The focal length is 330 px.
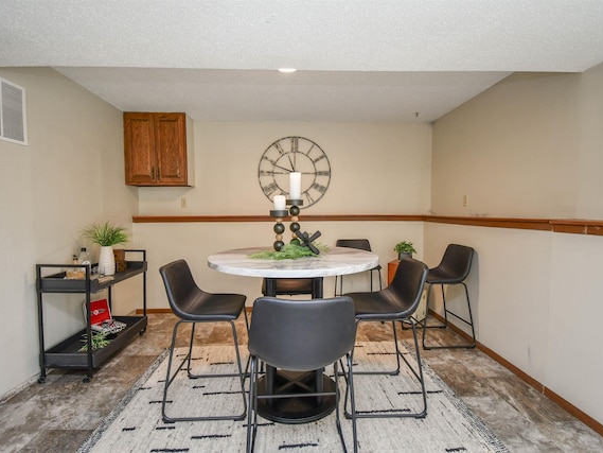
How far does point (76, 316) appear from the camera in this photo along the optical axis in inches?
100

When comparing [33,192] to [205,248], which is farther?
[205,248]

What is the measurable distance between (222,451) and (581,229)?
212 centimetres

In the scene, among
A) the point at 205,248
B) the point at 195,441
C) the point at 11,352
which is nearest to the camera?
the point at 195,441

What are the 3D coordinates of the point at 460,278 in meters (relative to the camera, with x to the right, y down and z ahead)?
(1.29, 0.42, 2.65)

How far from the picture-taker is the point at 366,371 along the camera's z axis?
2.25 metres

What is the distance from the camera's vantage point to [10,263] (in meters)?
1.97

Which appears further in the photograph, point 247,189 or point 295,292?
point 247,189

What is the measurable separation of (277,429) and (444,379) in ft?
3.83

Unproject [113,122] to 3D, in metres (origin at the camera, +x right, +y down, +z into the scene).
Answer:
(-1.81, -1.00, 3.16)

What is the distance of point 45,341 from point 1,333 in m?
0.35

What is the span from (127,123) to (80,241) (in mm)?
1379

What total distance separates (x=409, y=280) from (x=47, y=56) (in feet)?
7.56

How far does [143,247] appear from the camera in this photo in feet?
11.9

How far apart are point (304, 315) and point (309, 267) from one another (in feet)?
1.02

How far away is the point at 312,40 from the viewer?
1589 mm

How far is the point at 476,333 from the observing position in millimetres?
2671

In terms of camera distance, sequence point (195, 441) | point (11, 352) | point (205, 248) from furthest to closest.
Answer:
point (205, 248) > point (11, 352) > point (195, 441)

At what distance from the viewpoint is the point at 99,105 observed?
2.91 meters

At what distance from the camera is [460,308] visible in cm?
294

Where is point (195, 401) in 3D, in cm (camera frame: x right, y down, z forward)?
(-62, 103, 192)

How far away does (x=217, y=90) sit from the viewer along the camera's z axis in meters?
2.75

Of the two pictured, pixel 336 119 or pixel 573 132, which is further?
pixel 336 119
